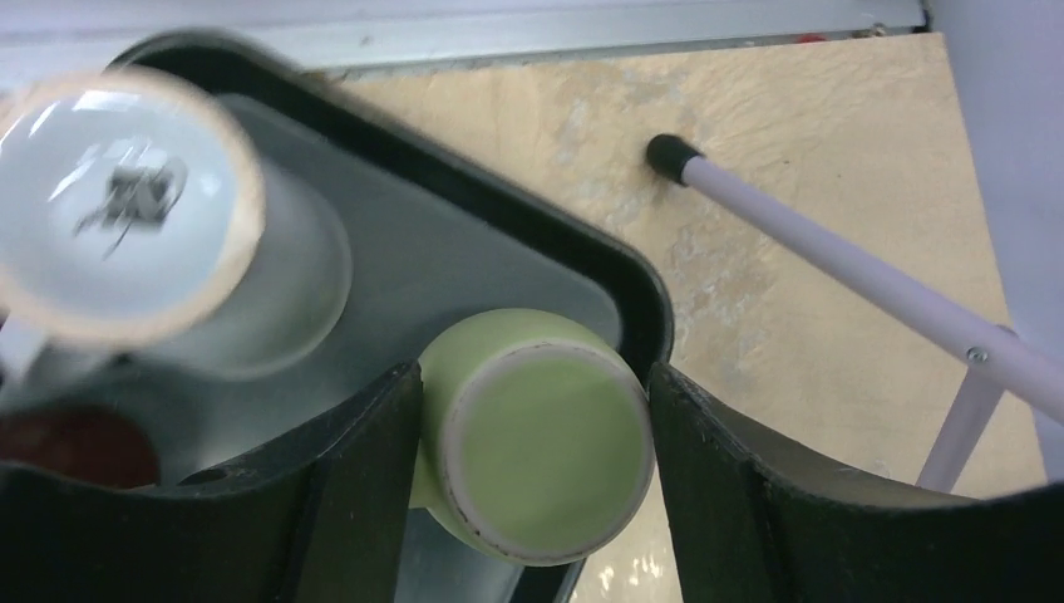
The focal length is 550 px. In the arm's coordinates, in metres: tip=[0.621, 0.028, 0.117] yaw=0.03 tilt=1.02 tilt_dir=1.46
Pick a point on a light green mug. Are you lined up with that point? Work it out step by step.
Light green mug: pixel (540, 440)
Going straight down, the gripper lands at: (535, 405)
Offset right in the image ≈ -0.003 m
Offset up in the image ≈ -0.008 m
Image right, in the arm's axes = (cos(yaw), sin(yaw)) = (cos(0.03), sin(0.03)) = (1.000, 0.030)
Image up, in the arm's axes = (-sin(yaw), cos(yaw)) = (-0.030, 1.000)
Move = offset right * image right + offset up * image up = -0.003 * (1.000, 0.030) + (-0.008) * (-0.030, 1.000) = (-0.003, -0.008) m
Target = tip + move = (0.621, 0.028) + (-0.003, -0.008) = (0.618, 0.020) m
Distance to move = sqrt((-0.003)^2 + (-0.008)^2) = 0.009 m
Lined up (within 0.02 m)? 0.009 < 0.02, so yes
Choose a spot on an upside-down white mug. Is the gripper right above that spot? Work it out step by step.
Upside-down white mug: pixel (126, 202)
Going straight down, the gripper lands at: (535, 405)
Offset right in the image ≈ -0.105 m
Offset up in the image ≈ 0.049 m
Image right, in the arm's axes = (cos(yaw), sin(yaw)) = (cos(0.03), sin(0.03)) = (1.000, 0.030)
Image up, in the arm's axes = (-sin(yaw), cos(yaw)) = (-0.030, 1.000)
Move = offset right * image right + offset up * image up = -0.105 * (1.000, 0.030) + 0.049 * (-0.030, 1.000) = (-0.106, 0.046) m
Target = tip + move = (0.621, 0.028) + (-0.106, 0.046) = (0.515, 0.074) m
Distance to move = sqrt((-0.106)^2 + 0.046^2) = 0.116 m
Lined up (within 0.02 m)? 0.116 >= 0.02, so no
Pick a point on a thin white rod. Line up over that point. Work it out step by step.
Thin white rod: pixel (853, 270)
Going straight down, the gripper lands at: (535, 405)
Offset right in the image ≈ 0.110 m
Offset up in the image ≈ 0.045 m
Image right, in the arm's axes = (cos(yaw), sin(yaw)) = (cos(0.03), sin(0.03)) = (1.000, 0.030)
Image up, in the arm's axes = (-sin(yaw), cos(yaw)) = (-0.030, 1.000)
Move = offset right * image right + offset up * image up = 0.110 * (1.000, 0.030) + 0.045 * (-0.030, 1.000) = (0.109, 0.048) m
Target = tip + move = (0.621, 0.028) + (0.109, 0.048) = (0.730, 0.076) m
Distance to move = sqrt(0.109^2 + 0.048^2) = 0.119 m
Already lined up (within 0.02 m)? 0.119 >= 0.02, so no
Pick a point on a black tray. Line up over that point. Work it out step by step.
Black tray: pixel (502, 202)
Going straight down, the gripper lands at: (535, 405)
Offset right in the image ≈ 0.001 m
Offset up in the image ≈ 0.085 m
Image right, in the arm's axes = (cos(yaw), sin(yaw)) = (cos(0.03), sin(0.03)) = (1.000, 0.030)
Image up, in the arm's axes = (-sin(yaw), cos(yaw)) = (-0.030, 1.000)
Move = offset right * image right + offset up * image up = 0.001 * (1.000, 0.030) + 0.085 * (-0.030, 1.000) = (-0.002, 0.085) m
Target = tip + move = (0.621, 0.028) + (-0.002, 0.085) = (0.619, 0.113) m
Distance to move = sqrt((-0.002)^2 + 0.085^2) = 0.085 m
Already lined up (within 0.02 m)? 0.085 >= 0.02, so no
